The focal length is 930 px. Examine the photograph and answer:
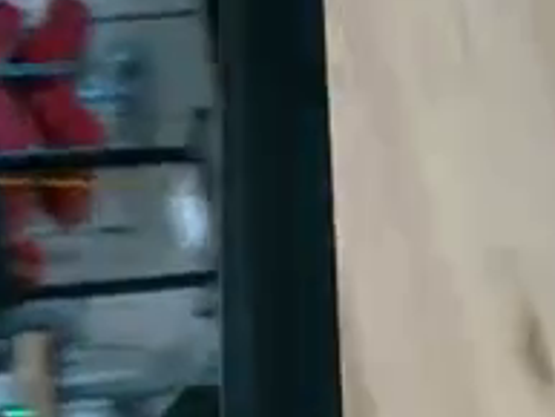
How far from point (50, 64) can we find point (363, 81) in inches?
110.09

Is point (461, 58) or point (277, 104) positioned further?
point (461, 58)

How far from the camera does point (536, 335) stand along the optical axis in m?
0.330

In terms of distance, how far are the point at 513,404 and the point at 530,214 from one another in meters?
0.071

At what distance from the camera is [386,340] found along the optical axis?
1.462ft

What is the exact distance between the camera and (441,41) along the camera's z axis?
14.81 inches

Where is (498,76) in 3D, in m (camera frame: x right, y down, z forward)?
(0.076, -0.046, 0.339)

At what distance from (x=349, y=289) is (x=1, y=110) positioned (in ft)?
8.938

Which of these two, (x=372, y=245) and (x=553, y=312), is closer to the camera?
(x=553, y=312)

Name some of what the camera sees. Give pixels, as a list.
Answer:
- bar [280,260]

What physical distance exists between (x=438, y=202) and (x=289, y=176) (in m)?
0.319

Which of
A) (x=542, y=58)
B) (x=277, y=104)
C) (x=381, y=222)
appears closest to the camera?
(x=277, y=104)

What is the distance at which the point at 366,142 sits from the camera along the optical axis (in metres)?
0.448

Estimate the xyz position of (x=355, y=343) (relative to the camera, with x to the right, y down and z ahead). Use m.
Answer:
(0.039, 0.070, 0.483)

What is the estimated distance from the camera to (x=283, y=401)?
0.232 ft

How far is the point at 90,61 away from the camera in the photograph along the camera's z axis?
3126mm

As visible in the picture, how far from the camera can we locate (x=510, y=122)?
0.336m

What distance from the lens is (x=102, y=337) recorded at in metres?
2.928
